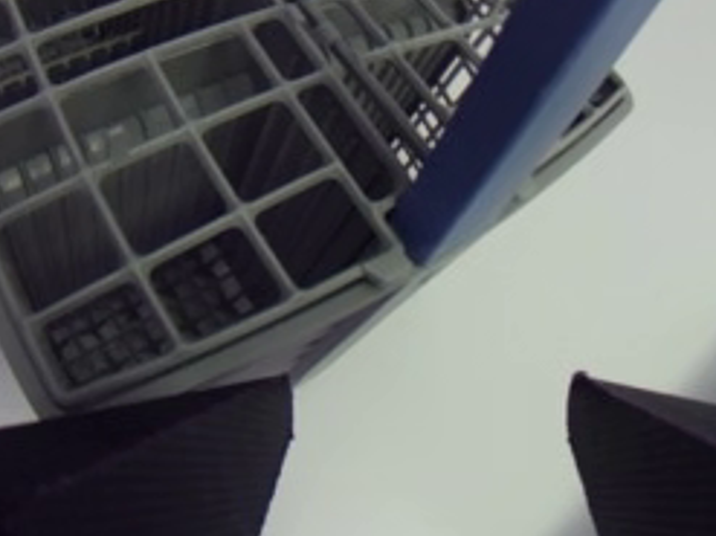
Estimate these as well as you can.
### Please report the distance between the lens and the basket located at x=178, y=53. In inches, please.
4.4

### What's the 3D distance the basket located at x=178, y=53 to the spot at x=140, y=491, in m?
0.076

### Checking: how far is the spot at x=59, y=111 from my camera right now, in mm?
98

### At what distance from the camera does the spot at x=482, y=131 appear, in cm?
8.2

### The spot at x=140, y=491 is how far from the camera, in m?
0.069

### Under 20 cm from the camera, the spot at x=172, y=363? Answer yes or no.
yes

